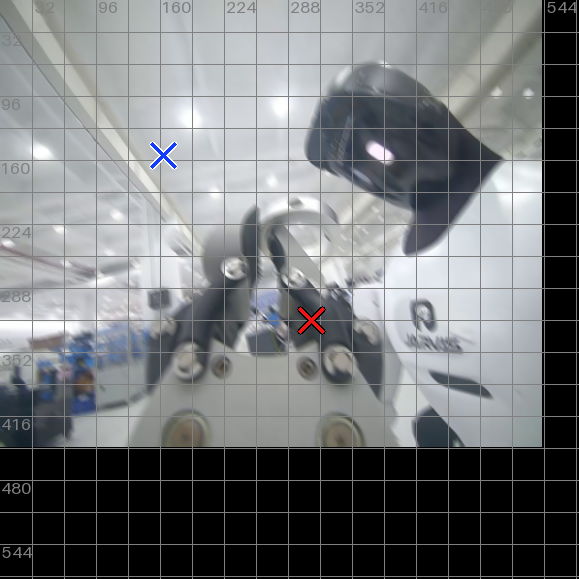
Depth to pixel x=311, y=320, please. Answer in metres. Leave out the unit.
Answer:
0.07
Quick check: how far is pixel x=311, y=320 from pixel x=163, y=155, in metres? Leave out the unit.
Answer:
5.63
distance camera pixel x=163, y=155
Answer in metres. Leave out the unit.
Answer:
4.83
